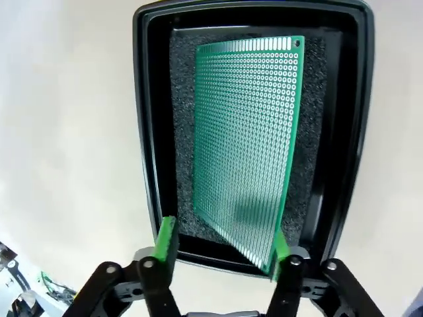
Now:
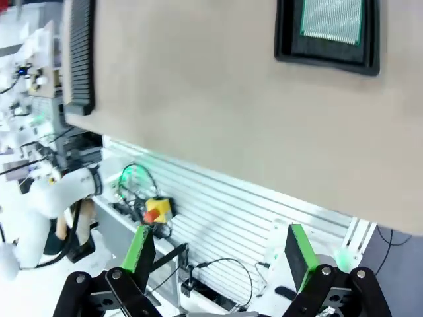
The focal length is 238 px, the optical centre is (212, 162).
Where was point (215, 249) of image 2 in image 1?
out of view
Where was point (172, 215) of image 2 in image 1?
hidden
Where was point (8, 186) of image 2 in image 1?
out of view
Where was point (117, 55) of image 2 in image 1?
out of view
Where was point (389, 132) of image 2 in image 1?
hidden
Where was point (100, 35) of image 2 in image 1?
out of view
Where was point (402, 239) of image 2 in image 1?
hidden
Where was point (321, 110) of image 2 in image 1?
[237, 290]
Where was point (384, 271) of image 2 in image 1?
hidden
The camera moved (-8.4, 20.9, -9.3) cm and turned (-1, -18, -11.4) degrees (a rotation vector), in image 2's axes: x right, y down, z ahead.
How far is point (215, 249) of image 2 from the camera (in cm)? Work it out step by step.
Same point in image 1: out of view, so can't triangulate
Estimated depth ≈ 75.5 cm
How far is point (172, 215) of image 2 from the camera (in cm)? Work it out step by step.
Same point in image 1: hidden, so can't triangulate
Estimated depth ≈ 83.7 cm
